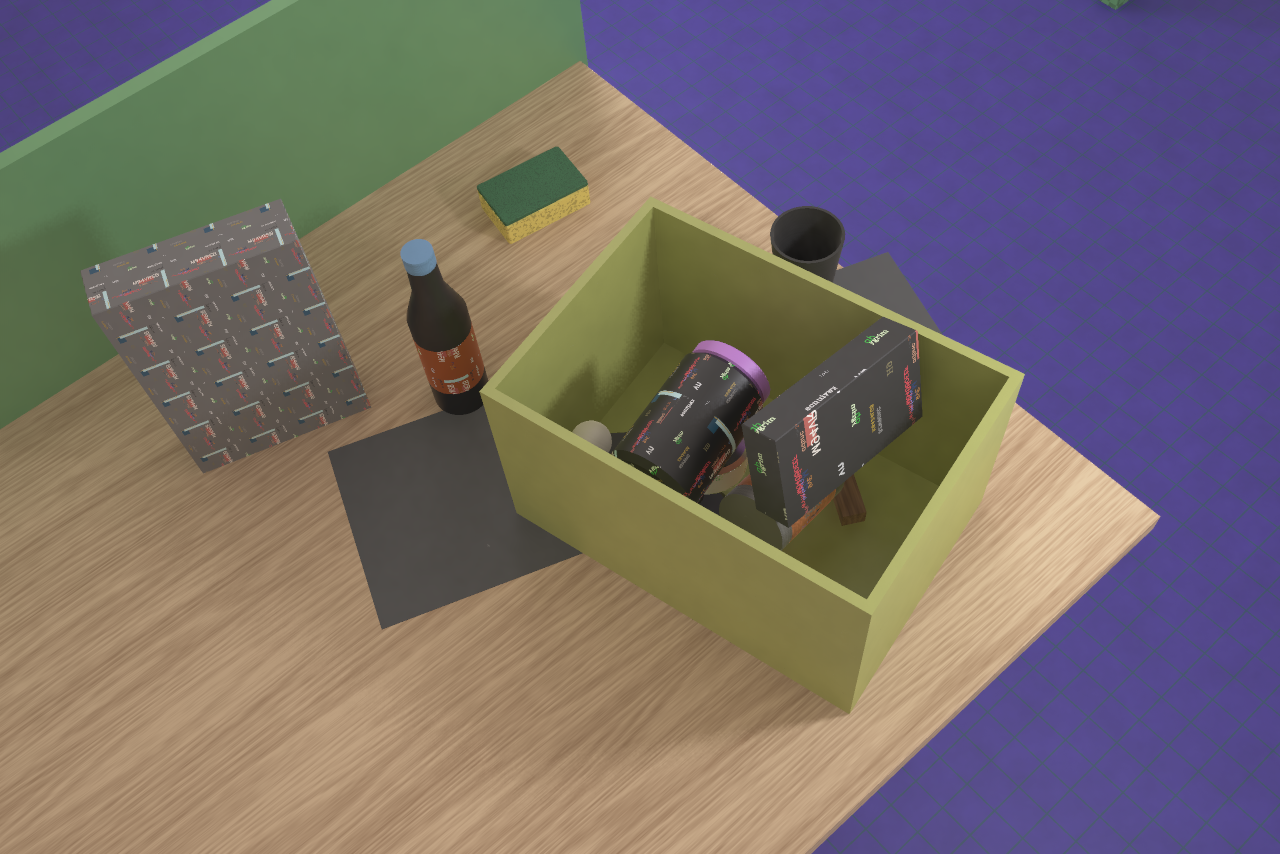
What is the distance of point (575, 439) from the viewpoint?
1.062 metres

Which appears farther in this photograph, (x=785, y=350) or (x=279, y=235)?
(x=785, y=350)

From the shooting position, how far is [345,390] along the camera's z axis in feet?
4.324

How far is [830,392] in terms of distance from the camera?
3.417 feet

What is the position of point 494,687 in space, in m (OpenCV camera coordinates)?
(-0.135, 0.242, 1.184)

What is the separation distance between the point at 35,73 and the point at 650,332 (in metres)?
1.879

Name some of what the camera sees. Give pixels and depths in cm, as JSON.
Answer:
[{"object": "box", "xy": [833, 420], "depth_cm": 105.1}]

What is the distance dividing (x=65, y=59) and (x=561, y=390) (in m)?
1.924

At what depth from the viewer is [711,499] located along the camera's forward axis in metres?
1.231

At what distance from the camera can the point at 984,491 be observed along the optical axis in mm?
1235

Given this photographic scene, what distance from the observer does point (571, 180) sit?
1.463 m

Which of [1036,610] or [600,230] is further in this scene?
[600,230]

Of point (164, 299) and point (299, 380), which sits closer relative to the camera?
point (164, 299)

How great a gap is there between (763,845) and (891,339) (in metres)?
0.446

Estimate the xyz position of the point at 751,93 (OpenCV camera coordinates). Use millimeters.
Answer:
(213, -637, 2439)

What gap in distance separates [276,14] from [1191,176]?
1.664m

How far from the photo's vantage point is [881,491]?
1263 mm

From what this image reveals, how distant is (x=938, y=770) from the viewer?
1.733 metres
